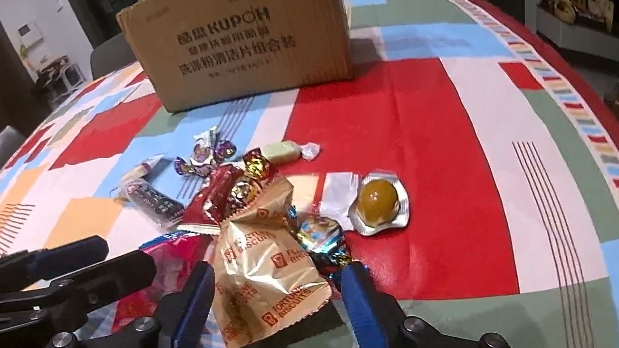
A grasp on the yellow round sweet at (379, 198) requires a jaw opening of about 1.0 inches.
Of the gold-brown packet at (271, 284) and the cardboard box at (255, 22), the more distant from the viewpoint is the cardboard box.
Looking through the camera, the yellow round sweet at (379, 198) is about 6.0 inches away.
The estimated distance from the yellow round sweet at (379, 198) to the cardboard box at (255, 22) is 7.8 inches.
